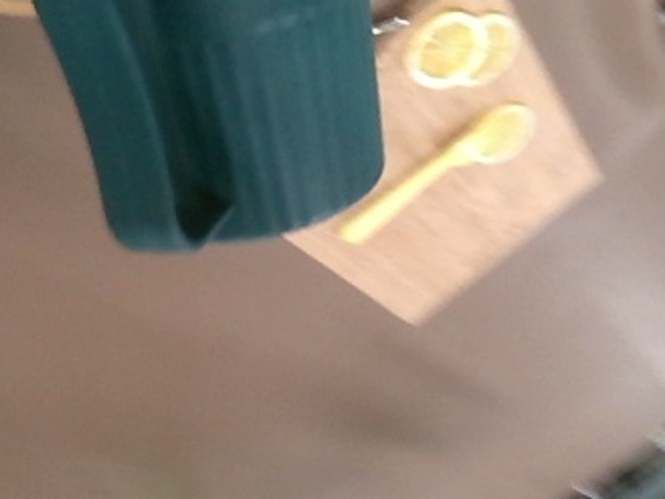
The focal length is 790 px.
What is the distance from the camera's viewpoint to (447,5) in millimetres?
550

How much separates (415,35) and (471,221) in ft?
0.795

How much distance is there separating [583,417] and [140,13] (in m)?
1.298

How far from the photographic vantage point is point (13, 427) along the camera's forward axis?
67.1cm

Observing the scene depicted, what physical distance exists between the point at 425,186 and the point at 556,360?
1.764 ft

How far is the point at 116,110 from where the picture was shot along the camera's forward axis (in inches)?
7.71

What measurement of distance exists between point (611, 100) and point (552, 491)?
3.546 feet

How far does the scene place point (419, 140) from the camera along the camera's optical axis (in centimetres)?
63.5

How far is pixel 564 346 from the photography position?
1089 millimetres

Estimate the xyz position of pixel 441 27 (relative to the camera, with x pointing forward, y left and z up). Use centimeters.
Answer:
(55.6, -7.4, 15.2)

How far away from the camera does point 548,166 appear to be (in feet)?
2.450

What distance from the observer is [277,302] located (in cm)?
71.8

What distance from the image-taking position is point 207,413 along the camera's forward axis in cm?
79.8

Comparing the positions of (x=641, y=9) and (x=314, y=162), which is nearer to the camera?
(x=314, y=162)

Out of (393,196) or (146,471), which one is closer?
(393,196)

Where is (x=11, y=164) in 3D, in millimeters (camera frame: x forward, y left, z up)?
(495, 205, 54)

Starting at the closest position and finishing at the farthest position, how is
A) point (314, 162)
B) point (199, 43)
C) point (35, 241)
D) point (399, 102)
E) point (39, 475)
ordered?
point (199, 43) < point (314, 162) < point (35, 241) < point (399, 102) < point (39, 475)

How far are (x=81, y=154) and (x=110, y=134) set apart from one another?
33.4 centimetres

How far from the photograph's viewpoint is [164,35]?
7.37 inches

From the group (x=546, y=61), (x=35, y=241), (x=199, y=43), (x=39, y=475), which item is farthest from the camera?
(x=39, y=475)

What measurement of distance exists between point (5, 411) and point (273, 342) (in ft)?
0.836

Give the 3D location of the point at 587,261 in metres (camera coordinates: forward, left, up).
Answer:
(0.939, -0.300, -0.015)

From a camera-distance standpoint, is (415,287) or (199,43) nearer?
(199,43)
